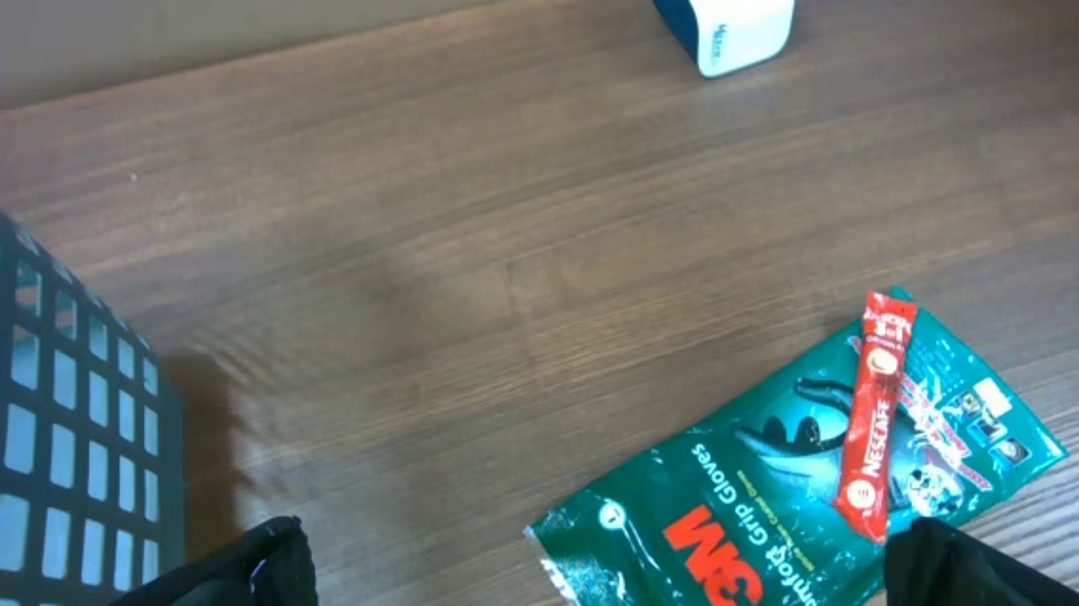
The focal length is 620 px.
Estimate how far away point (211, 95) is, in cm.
51.1
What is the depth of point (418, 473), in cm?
36.9
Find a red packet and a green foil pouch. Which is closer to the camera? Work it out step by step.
Red packet: pixel (888, 320), depth ≈ 38.6 cm
Green foil pouch: pixel (711, 567), depth ≈ 32.8 cm
Depths: 32.8 < 38.6
Answer: green foil pouch
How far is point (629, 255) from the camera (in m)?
0.439
